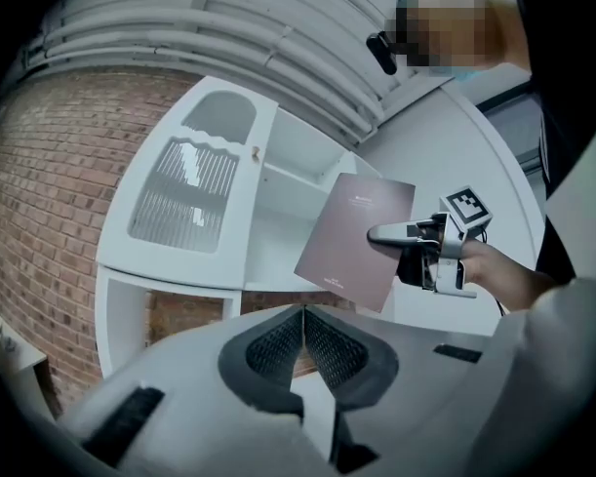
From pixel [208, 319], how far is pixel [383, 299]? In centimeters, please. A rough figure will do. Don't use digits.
fifty-six centimetres
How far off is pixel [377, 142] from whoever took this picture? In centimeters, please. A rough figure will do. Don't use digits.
one hundred eighteen centimetres
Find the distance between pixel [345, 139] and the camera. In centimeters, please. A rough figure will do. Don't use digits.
one hundred thirty centimetres
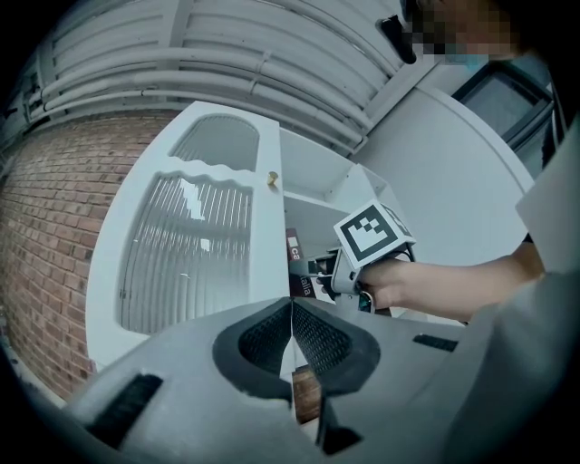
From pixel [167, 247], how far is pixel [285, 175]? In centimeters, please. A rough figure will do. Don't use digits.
fifty-six centimetres
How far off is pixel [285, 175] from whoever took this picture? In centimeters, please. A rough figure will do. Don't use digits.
sixty-one centimetres
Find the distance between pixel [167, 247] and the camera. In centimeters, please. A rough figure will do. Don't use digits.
fifteen centimetres
